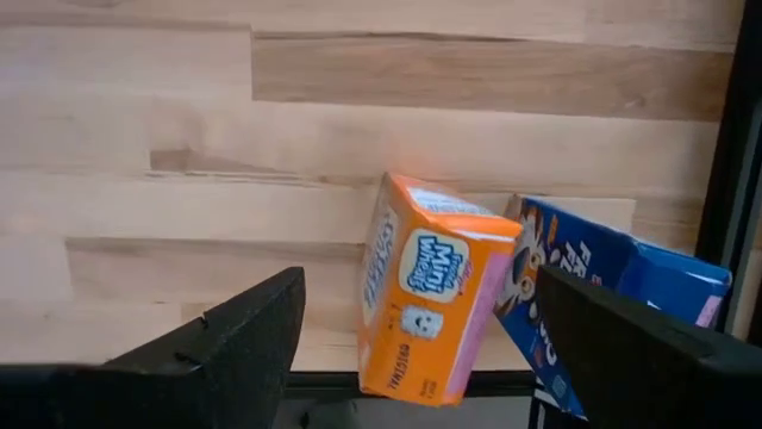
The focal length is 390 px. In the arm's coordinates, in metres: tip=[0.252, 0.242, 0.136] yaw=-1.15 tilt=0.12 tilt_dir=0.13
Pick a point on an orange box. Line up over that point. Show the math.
Orange box: at (441, 246)
Spot straight below the gripper: (416, 255)
Gap right in the picture ≈ 0.008 m
Gap up in the picture ≈ 0.004 m
Picture right, in the arm's axes = (cos(yaw), sin(yaw)) = (cos(-1.15), sin(-1.15)) = (0.408, -0.913)
Picture up, in the arm's axes = (-sin(yaw), cos(yaw)) = (0.913, 0.408)
Move = gap right × picture right + gap up × picture up = 0.008 × (0.408, -0.913) + 0.004 × (0.913, 0.408) = (0.007, -0.006) m
New position = tip + move = (0.252, 0.242) + (0.007, -0.006) = (0.259, 0.236) m
Distance to move = √(0.007² + (-0.006)²) = 0.009 m
Lined up before moving (within 0.02 m)? 0.009 < 0.02, so yes
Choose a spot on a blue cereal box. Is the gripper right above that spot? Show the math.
Blue cereal box: at (673, 281)
Spot straight below the gripper: (416, 255)
Gap right in the picture ≈ 0.093 m
Gap up in the picture ≈ -0.012 m
Picture right, in the arm's axes = (cos(yaw), sin(yaw)) = (cos(-1.15), sin(-1.15)) = (0.408, -0.913)
Picture up, in the arm's axes = (-sin(yaw), cos(yaw)) = (0.913, 0.408)
Move = gap right × picture right + gap up × picture up = 0.093 × (0.408, -0.913) + (-0.012) × (0.913, 0.408) = (0.027, -0.090) m
New position = tip + move = (0.252, 0.242) + (0.027, -0.090) = (0.279, 0.152) m
Distance to move = √(0.027² + (-0.090)²) = 0.094 m
Lined up (within 0.02 m)? 0.094 ≥ 0.02, so no
